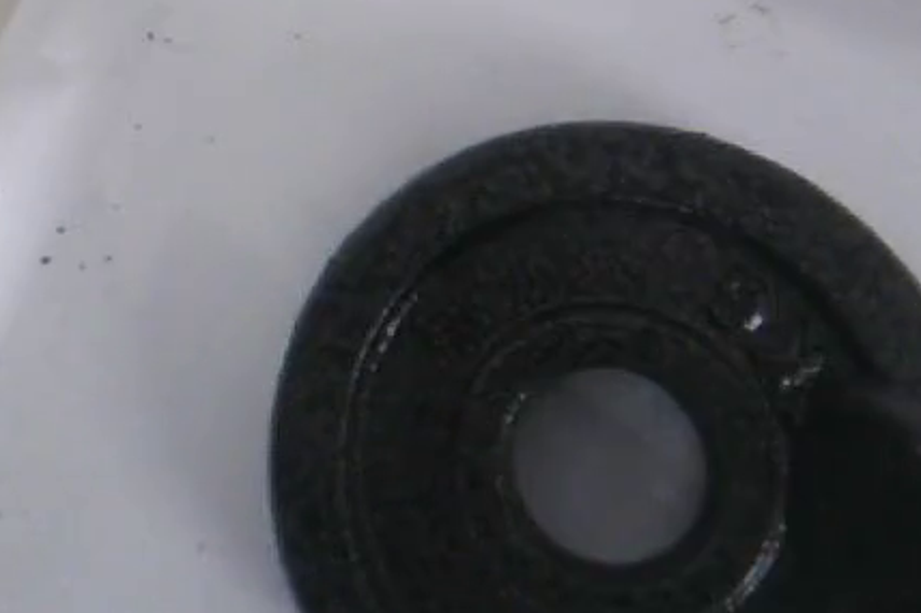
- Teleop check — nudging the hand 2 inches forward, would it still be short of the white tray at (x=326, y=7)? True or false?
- true
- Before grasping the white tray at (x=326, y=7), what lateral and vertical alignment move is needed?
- left: 0.2 inches and up: 1.3 inches
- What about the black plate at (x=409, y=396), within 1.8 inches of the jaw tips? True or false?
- true
